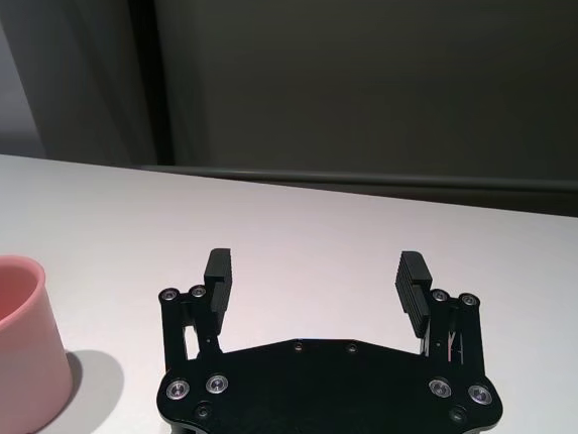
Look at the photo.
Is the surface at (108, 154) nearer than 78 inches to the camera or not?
Yes
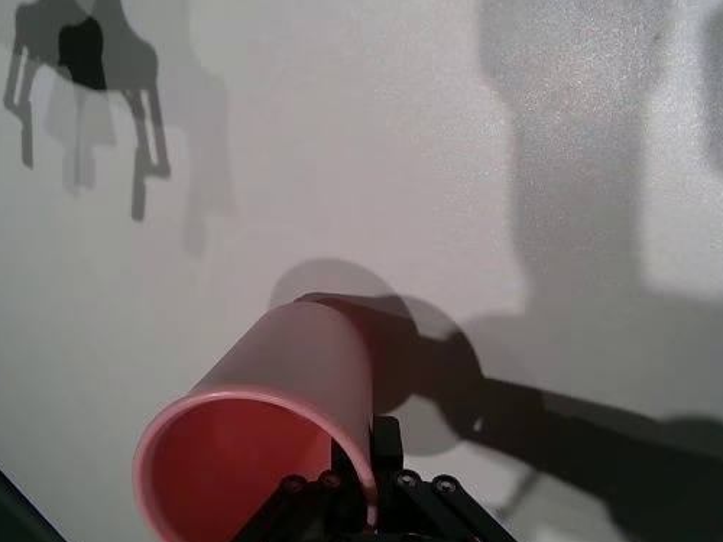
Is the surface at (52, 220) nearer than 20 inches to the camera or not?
Yes
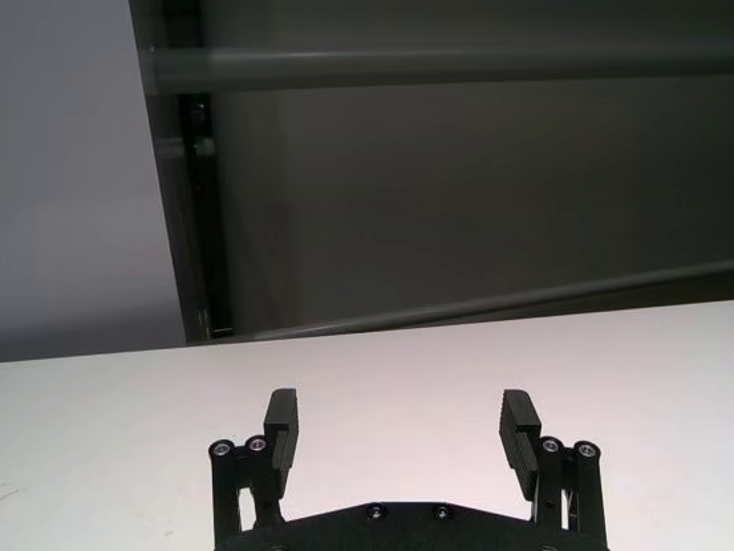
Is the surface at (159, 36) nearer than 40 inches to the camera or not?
Yes
